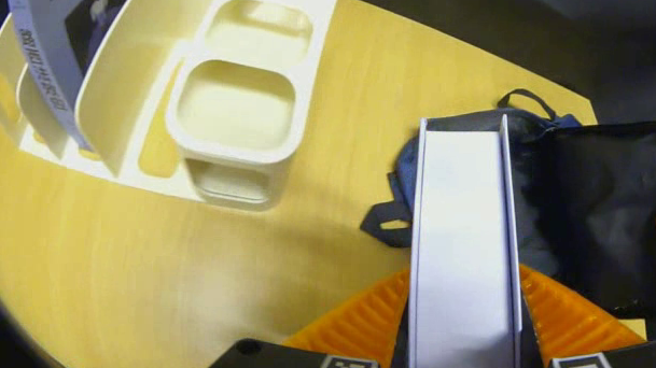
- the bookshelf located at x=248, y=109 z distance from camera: 26.7 centimeters.
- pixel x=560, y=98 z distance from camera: 56.6 centimeters.
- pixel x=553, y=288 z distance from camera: 9.8 centimeters.
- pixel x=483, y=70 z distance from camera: 54.4 centimeters.
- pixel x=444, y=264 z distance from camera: 10.8 centimeters.
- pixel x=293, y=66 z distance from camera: 26.4 centimeters.
